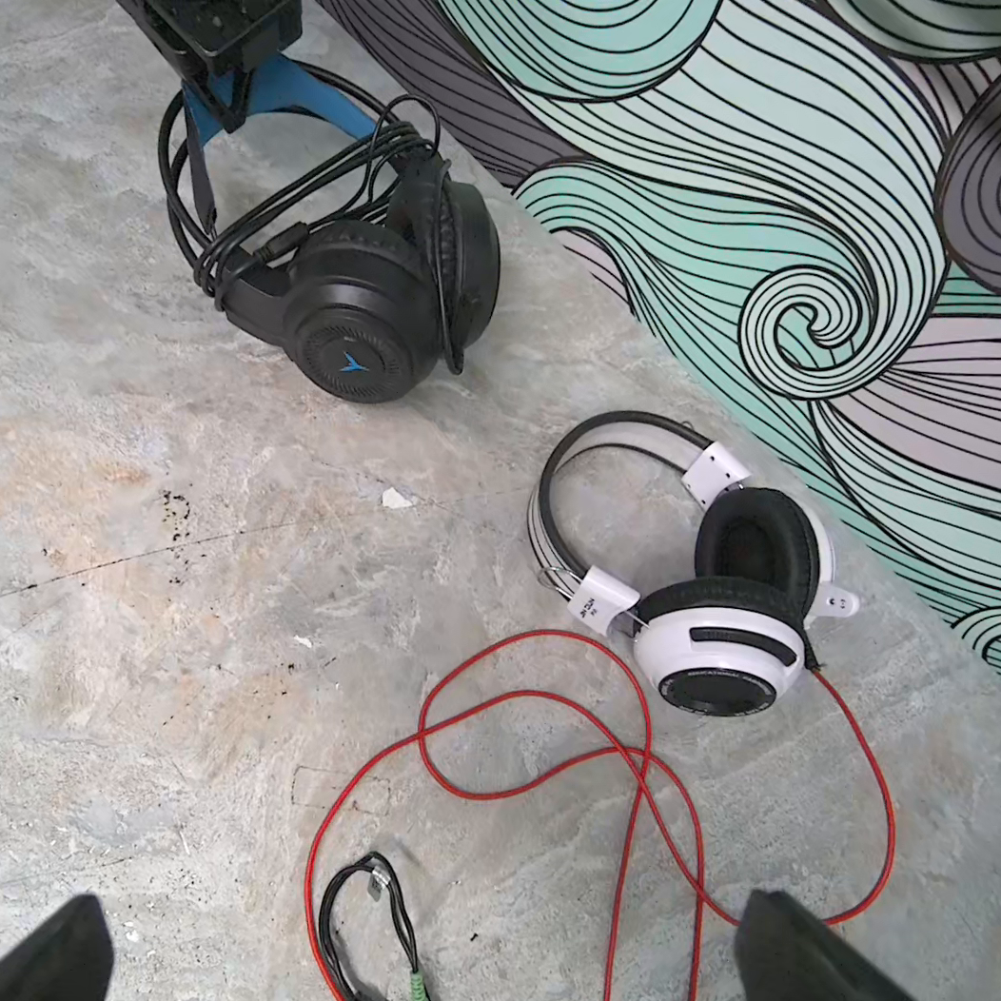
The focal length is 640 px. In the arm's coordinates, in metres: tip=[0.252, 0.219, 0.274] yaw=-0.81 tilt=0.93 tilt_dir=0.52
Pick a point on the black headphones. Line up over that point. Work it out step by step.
Black headphones: at (371, 287)
Where the gripper would land: (258, 888)
Offset right in the picture ≈ 0.028 m
Offset up in the picture ≈ 0.298 m
Picture right, in the arm's axes = (cos(yaw), sin(yaw)) = (cos(-0.81), sin(-0.81)) = (0.689, -0.724)
Picture up, in the arm's axes = (-sin(yaw), cos(yaw)) = (0.724, 0.689)
Move = offset right · picture right + offset up · picture up = 0.028 · (0.689, -0.724) + 0.298 · (0.724, 0.689) = (0.235, 0.185) m
New position = tip + move = (0.252, 0.219) + (0.235, 0.185) = (0.487, 0.404) m
Distance to move = √(0.235² + 0.185²) = 0.299 m
Lined up to begin with (within 0.02 m)? 0.299 ≥ 0.02, so no
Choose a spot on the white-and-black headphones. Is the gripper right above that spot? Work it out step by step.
White-and-black headphones: at (719, 628)
Where the gripper would land: (258, 888)
Offset right in the picture ≈ 0.242 m
Offset up in the picture ≈ 0.127 m
Picture right, in the arm's axes = (cos(yaw), sin(yaw)) = (cos(-0.81), sin(-0.81)) = (0.689, -0.724)
Picture up, in the arm's axes = (-sin(yaw), cos(yaw)) = (0.724, 0.689)
Move = offset right · picture right + offset up · picture up = 0.242 · (0.689, -0.724) + 0.127 · (0.724, 0.689) = (0.259, -0.088) m
New position = tip + move = (0.252, 0.219) + (0.259, -0.088) = (0.511, 0.131) m
Distance to move = √(0.259² + (-0.088)²) = 0.274 m
Lined up (within 0.02 m)? 0.274 ≥ 0.02, so no
